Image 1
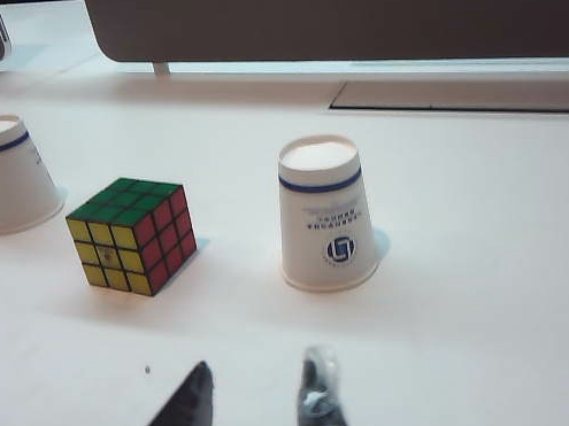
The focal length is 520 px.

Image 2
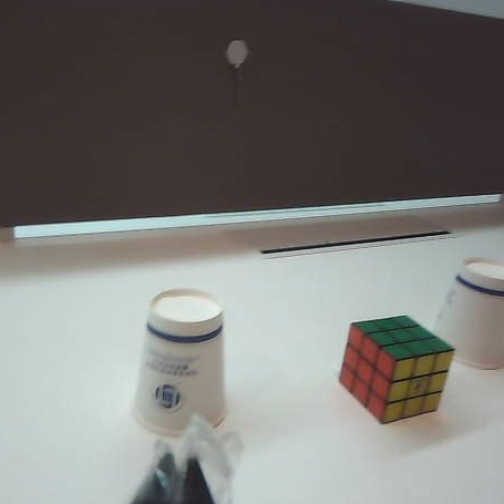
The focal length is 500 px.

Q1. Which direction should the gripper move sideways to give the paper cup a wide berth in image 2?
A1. left

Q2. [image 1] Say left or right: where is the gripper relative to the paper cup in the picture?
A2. right

